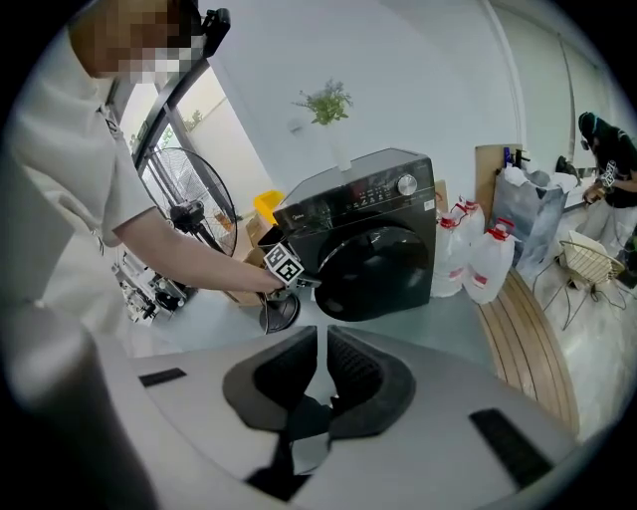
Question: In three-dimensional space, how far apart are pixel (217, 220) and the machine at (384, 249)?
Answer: 186 cm.

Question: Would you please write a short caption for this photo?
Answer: A person in a white shirt reaches toward a black front-loading washing machine with a handheld device.

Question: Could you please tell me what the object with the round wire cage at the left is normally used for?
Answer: Moving air to cool people

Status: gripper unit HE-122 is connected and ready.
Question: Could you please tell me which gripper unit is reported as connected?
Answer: HE-122

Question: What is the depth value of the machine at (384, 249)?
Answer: 55 cm.

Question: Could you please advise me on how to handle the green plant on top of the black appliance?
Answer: Hold it steady by its white vase and lift it gently upright so that it doesn't tip over.

